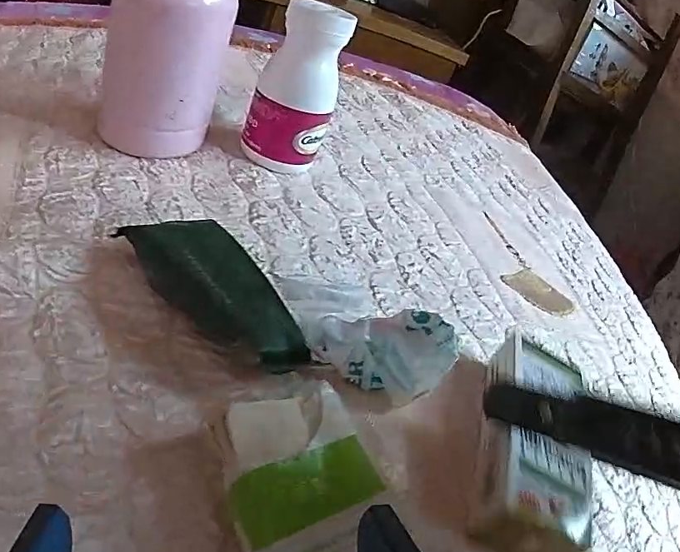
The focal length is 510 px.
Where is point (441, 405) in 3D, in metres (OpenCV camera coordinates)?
(0.048, 0.057, 0.228)

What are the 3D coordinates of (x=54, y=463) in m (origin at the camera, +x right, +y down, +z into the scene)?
(-0.091, 0.059, 0.137)

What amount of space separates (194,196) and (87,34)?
292 mm

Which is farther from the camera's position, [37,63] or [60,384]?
[37,63]

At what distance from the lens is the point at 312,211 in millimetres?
300

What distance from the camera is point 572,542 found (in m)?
0.165

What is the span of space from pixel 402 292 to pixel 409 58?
4.052ft

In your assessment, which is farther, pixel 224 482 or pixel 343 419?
pixel 343 419

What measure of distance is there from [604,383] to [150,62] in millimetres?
336

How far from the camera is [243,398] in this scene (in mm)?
187

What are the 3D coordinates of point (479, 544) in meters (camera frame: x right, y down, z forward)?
(0.062, 0.102, 0.180)

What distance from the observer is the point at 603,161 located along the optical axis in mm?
1432

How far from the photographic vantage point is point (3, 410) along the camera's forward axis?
14.2 cm

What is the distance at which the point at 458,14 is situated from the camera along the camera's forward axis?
60.55 inches

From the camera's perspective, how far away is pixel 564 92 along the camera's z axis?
1298 millimetres

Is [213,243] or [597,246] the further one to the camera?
[597,246]

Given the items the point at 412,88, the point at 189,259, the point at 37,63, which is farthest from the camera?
the point at 412,88

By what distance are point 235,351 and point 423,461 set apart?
9.0 centimetres

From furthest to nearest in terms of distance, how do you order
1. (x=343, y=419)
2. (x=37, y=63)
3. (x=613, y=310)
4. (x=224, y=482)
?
(x=613, y=310) > (x=37, y=63) > (x=343, y=419) > (x=224, y=482)

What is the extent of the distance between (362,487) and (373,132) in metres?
0.342

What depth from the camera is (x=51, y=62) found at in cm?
35.2

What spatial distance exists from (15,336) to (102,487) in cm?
7.1

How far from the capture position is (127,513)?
136mm
